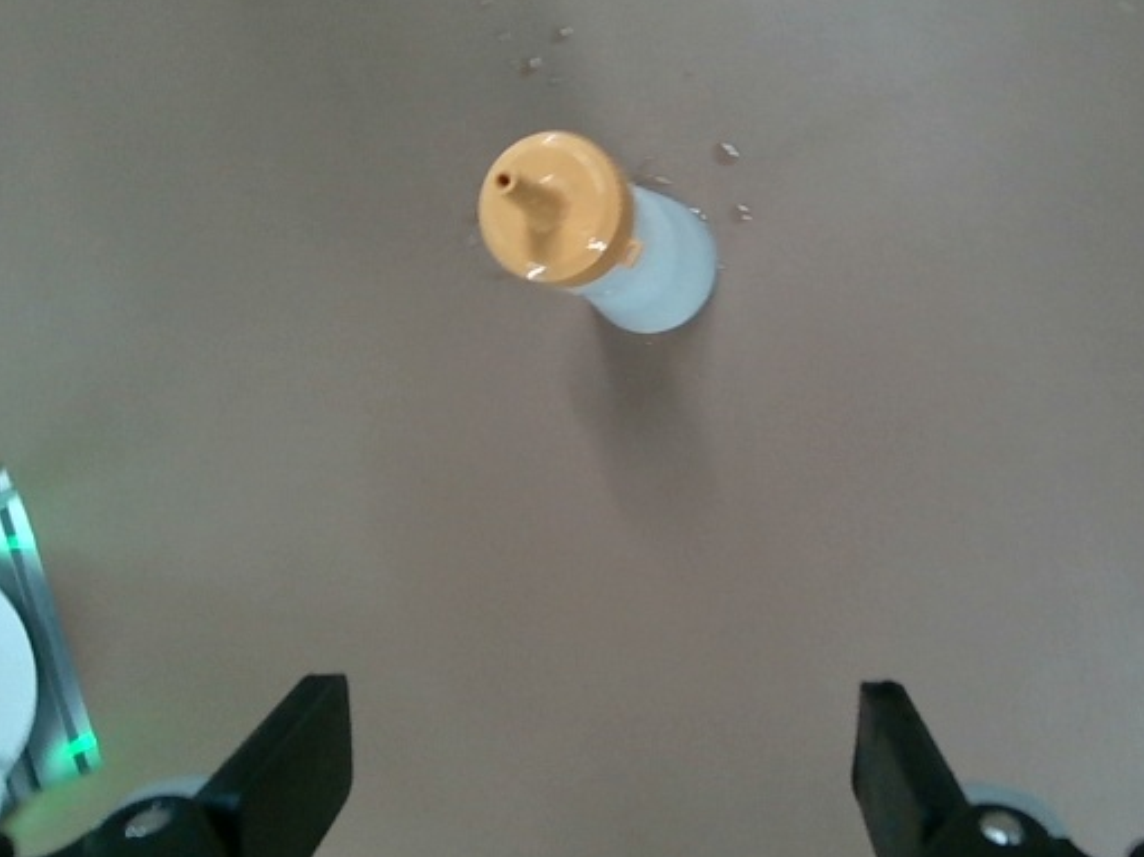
How far is the orange cap from where the picture was taken? Reply in plain English. -> Approximately 0.300 m.
Can I get the width of the orange cap? Reply in plain English. -> I'd put it at 0.054 m.
